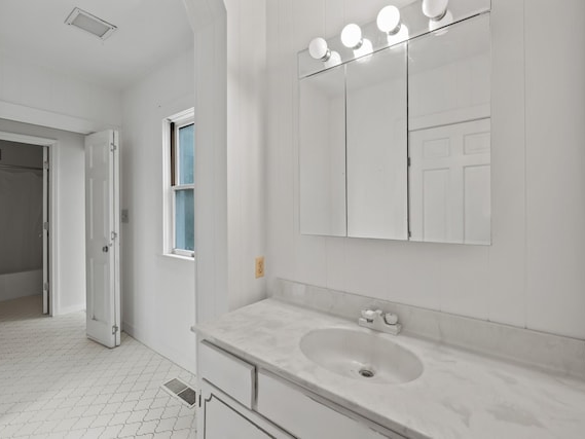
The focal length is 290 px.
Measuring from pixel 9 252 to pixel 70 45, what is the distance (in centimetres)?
370

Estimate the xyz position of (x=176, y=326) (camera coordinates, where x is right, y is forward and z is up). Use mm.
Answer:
(-961, 2365, -883)

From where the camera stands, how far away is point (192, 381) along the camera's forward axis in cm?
213

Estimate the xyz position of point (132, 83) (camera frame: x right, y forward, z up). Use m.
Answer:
(-1.59, 2.83, 1.35)

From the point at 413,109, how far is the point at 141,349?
9.51ft

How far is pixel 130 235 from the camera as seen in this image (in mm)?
2886

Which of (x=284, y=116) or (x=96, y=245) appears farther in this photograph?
(x=96, y=245)

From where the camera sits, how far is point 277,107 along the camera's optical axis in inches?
58.5

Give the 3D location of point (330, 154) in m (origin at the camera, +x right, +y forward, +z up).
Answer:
(0.17, 1.30, 0.29)

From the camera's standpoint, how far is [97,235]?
280 cm

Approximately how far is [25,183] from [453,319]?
232 inches

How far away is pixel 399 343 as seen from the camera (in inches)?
39.3

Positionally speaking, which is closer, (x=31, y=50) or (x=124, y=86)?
(x=31, y=50)

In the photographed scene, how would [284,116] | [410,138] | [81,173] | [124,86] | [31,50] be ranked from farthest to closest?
[81,173], [124,86], [31,50], [284,116], [410,138]

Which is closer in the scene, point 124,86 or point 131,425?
point 131,425

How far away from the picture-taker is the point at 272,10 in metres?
1.49

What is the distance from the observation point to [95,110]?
9.30ft

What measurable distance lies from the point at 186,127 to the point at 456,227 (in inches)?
88.4

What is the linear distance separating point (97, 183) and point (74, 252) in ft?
4.29

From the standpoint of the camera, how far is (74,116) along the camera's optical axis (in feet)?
8.93

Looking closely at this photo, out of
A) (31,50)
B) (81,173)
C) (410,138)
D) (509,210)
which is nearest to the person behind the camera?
(509,210)

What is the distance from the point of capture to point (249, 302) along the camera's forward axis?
4.79 ft

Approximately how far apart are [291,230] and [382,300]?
533 mm
